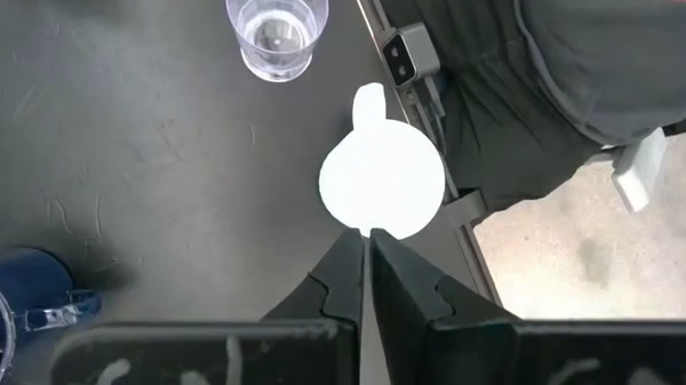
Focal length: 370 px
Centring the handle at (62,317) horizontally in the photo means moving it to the right.
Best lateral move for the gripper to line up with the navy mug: left.
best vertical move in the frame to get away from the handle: up
